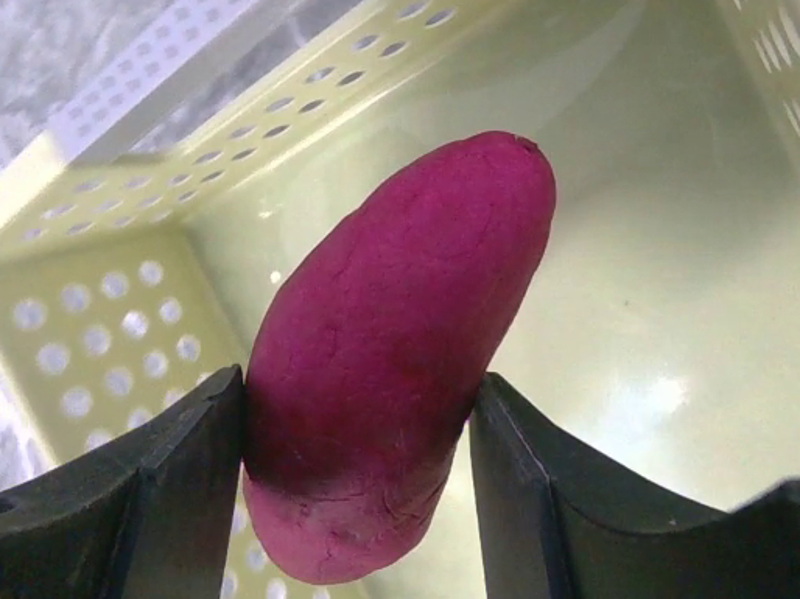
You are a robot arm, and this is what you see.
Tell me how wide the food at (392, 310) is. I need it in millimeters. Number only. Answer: 43
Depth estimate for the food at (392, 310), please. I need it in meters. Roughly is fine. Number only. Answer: 0.12
